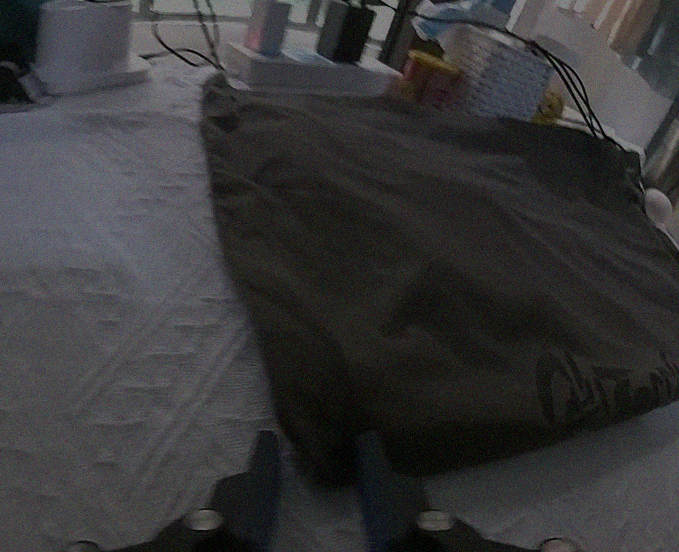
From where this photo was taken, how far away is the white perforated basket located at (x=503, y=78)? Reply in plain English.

Looks like 0.376 m.

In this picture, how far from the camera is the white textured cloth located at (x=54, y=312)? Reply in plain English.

The depth is 0.131 m.

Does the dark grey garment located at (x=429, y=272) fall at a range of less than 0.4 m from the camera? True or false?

true

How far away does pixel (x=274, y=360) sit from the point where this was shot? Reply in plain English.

I'd estimate 0.136 m.

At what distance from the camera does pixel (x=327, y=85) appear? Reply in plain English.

The depth is 0.396 m.

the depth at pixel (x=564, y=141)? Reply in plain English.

Roughly 0.408 m from the viewpoint.

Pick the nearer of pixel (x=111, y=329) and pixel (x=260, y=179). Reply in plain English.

It looks like pixel (x=111, y=329) is nearer.

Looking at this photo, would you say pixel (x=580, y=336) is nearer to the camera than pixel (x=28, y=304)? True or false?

false

